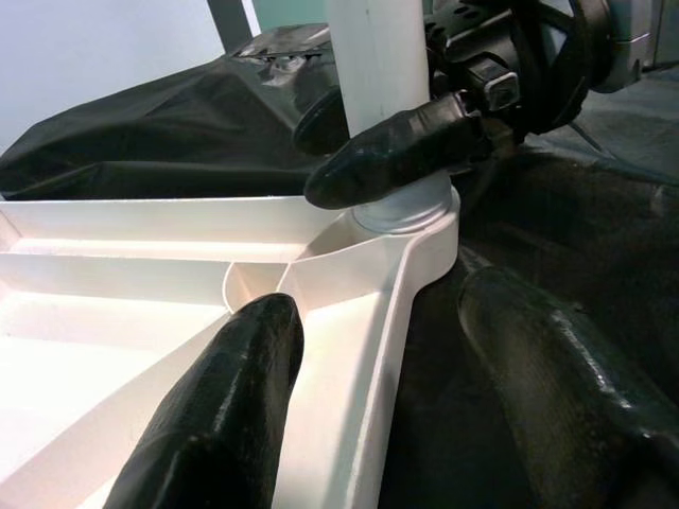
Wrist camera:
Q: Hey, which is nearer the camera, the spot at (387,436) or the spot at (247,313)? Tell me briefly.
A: Closer: the spot at (247,313)
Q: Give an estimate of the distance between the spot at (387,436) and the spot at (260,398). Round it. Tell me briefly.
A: 9 cm
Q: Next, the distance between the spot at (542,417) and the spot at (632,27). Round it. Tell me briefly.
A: Best guess: 14 cm.
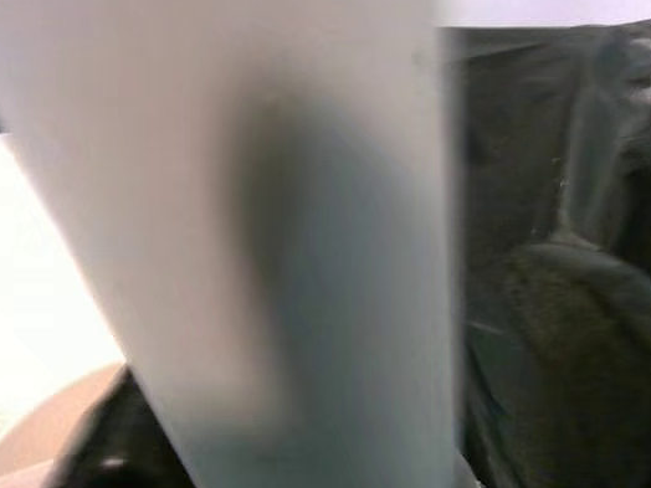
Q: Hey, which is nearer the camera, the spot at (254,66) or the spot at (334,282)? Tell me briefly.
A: Closer: the spot at (334,282)
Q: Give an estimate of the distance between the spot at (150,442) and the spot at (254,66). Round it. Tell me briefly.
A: 7 cm
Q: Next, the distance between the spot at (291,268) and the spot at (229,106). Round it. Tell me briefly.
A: Best guess: 3 cm.
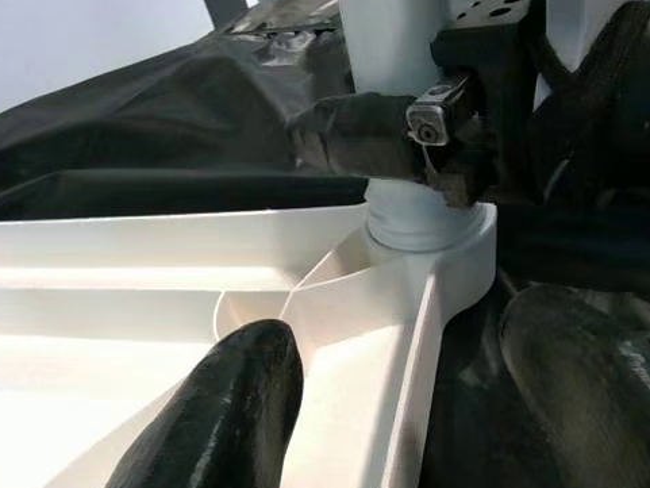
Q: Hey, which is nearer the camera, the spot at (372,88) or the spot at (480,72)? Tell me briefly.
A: Closer: the spot at (480,72)
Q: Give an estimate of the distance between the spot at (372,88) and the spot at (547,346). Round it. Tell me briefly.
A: 12 cm
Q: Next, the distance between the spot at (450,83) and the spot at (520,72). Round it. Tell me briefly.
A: Best guess: 2 cm.
